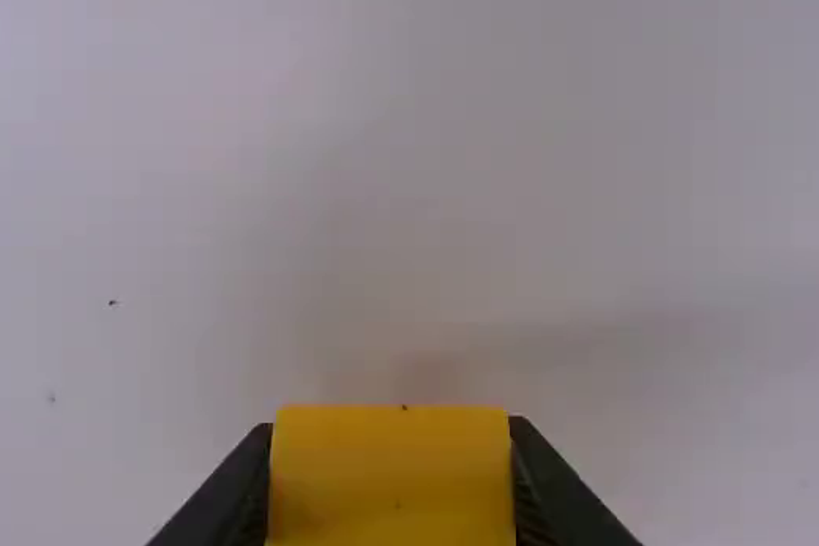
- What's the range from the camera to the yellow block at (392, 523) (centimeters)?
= 7.5
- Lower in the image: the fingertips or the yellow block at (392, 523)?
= the yellow block at (392, 523)
